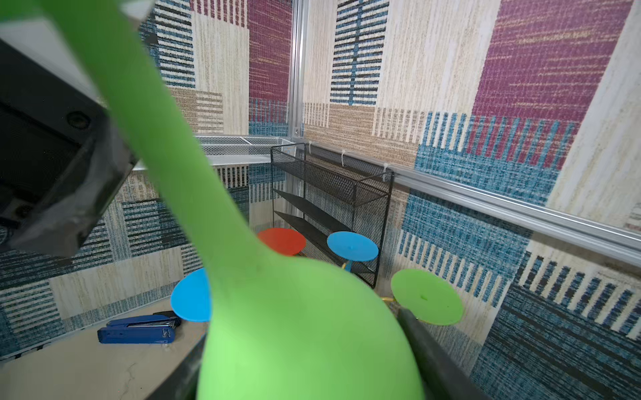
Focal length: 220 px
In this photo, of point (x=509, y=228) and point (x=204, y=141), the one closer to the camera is point (x=509, y=228).
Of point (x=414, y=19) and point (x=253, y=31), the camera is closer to point (x=414, y=19).
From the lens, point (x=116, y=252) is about 22.1 in away.
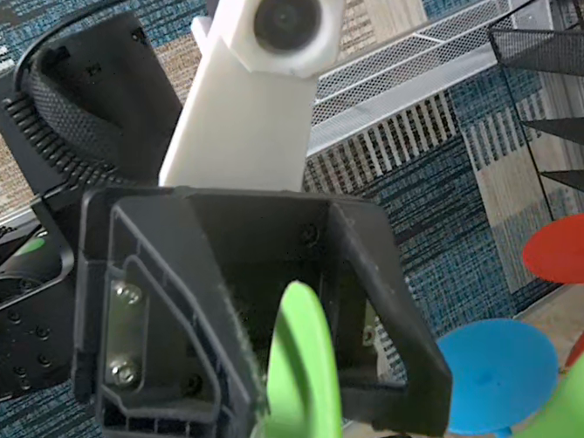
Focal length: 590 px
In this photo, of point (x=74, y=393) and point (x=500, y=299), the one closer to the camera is point (x=74, y=393).
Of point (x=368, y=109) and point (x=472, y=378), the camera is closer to point (x=472, y=378).
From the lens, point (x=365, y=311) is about 7.7 in away.
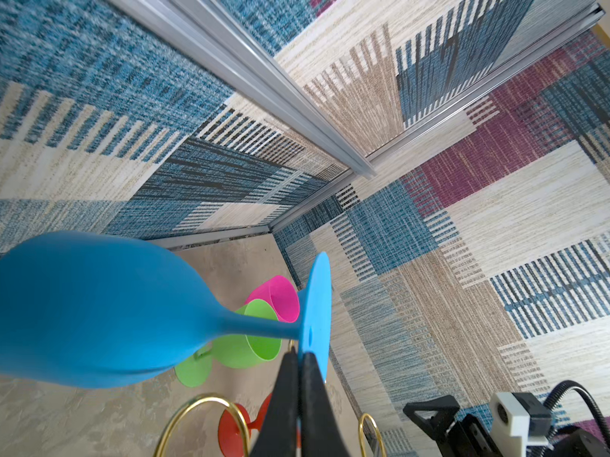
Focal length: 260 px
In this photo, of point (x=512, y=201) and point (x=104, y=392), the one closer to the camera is point (x=104, y=392).
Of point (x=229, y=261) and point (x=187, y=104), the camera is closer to point (x=187, y=104).
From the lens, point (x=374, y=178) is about 31.2 in away.
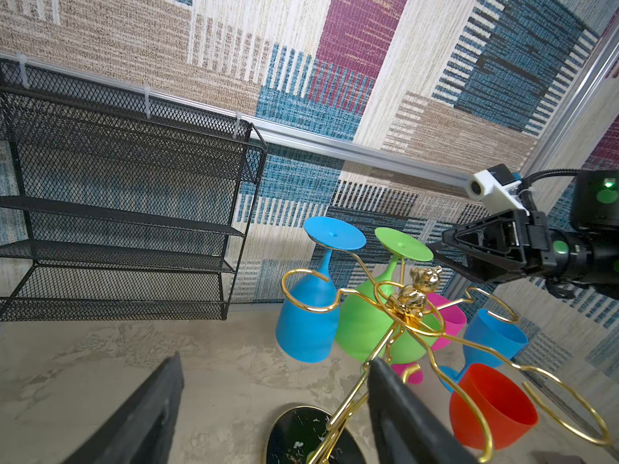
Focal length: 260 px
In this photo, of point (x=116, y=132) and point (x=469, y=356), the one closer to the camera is point (x=116, y=132).
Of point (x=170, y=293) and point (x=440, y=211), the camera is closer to point (x=170, y=293).
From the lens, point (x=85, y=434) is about 12.2 in away.
